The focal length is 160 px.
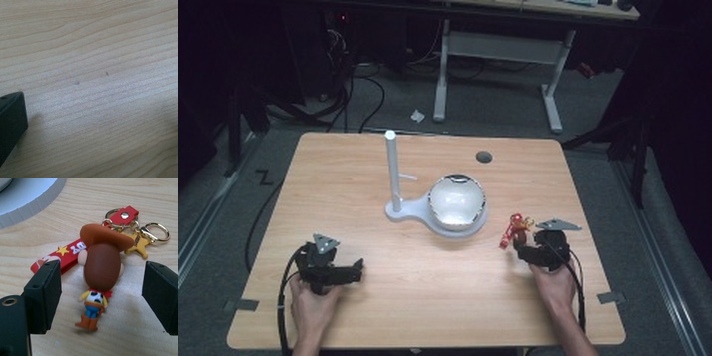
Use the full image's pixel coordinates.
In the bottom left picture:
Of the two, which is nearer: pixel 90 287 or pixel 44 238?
pixel 90 287

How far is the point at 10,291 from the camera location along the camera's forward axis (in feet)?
0.417

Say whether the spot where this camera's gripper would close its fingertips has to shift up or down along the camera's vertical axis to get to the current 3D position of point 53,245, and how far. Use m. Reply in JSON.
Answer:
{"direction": "up", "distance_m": 0.025}

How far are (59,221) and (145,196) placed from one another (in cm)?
9.4

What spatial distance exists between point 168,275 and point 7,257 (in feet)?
0.420

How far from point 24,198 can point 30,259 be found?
0.203ft

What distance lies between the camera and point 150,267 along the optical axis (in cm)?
9.0

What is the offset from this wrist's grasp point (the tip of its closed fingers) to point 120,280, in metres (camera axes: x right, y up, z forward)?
(0.016, -0.004, 0.015)

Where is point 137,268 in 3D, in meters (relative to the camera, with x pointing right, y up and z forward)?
(0.040, -0.001, 0.131)

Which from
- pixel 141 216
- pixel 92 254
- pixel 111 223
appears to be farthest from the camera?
pixel 141 216

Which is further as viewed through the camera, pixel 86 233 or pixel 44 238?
pixel 44 238

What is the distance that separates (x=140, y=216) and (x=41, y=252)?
10.0 cm

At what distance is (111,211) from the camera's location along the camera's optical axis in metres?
0.149

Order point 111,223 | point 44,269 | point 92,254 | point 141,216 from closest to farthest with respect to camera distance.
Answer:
point 44,269 → point 92,254 → point 111,223 → point 141,216

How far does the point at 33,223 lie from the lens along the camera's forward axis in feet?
0.520

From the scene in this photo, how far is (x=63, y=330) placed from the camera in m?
0.112

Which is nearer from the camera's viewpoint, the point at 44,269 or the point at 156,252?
the point at 44,269

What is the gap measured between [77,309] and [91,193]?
0.126m

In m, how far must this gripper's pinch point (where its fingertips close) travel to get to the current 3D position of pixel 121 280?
0.022

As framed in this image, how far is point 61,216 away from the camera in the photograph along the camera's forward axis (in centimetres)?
16.1

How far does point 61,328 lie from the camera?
0.371 ft

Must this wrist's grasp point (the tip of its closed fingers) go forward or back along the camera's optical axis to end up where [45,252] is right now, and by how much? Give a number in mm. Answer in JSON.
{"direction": "forward", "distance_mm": 30}

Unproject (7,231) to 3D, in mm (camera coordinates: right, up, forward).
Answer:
(-79, 34, 155)

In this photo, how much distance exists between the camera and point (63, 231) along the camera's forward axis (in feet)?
0.501

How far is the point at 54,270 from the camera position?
0.084 m

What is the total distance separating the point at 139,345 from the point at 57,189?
0.539 ft

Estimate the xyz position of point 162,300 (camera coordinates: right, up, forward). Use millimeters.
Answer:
(36, -16, 78)
